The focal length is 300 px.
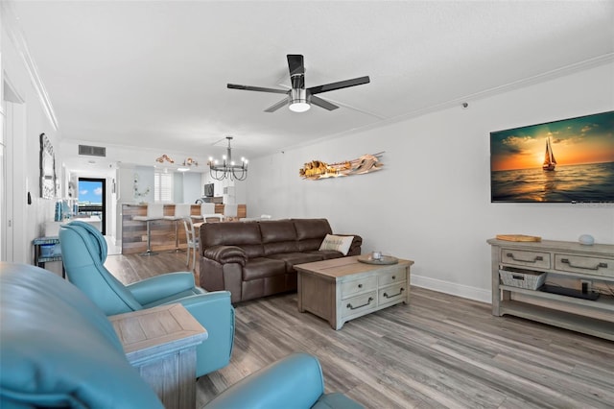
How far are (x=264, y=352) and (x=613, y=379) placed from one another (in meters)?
2.53

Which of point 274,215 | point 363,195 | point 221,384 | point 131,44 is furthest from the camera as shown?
point 274,215

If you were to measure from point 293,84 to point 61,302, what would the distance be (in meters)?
2.70

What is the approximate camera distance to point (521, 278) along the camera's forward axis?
3033 mm

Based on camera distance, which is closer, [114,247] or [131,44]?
[131,44]

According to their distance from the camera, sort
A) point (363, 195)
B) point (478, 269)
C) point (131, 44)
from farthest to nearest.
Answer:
point (363, 195)
point (478, 269)
point (131, 44)

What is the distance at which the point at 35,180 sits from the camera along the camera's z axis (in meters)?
3.52

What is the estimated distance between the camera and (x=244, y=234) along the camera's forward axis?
429 cm

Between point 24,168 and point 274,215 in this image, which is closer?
point 24,168

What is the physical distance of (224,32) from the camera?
8.06 ft

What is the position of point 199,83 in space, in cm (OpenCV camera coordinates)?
(-125, -141, 342)

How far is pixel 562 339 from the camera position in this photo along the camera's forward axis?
2.68 metres

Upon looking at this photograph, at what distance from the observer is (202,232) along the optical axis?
13.2 feet

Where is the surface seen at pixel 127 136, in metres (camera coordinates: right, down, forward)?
(-3.68, -1.38, 6.04)

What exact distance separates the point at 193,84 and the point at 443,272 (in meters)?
4.07

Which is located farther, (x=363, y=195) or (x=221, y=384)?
(x=363, y=195)

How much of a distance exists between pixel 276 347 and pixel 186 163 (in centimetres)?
658

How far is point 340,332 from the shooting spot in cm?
283

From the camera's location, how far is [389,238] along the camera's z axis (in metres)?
4.88

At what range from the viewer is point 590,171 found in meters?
2.89

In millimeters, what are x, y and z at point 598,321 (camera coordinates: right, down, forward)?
(2804, 1122, 2842)

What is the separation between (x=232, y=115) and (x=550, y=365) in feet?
15.3

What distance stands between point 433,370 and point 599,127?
2.78 m
